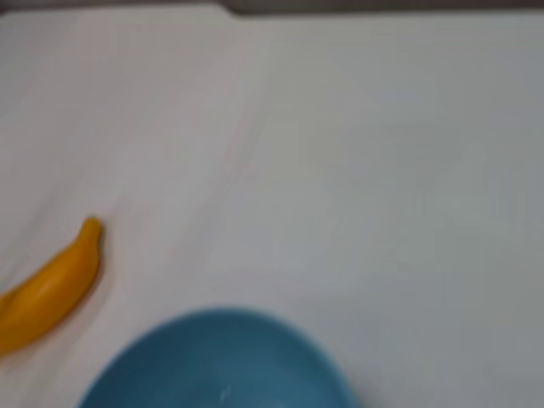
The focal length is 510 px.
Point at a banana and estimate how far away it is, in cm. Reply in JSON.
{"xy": [47, 290], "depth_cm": 35.1}
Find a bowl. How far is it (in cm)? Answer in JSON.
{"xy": [217, 361], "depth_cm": 27.6}
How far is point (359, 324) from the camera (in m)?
0.293
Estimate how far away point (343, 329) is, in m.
0.294
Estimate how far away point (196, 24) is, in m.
0.545
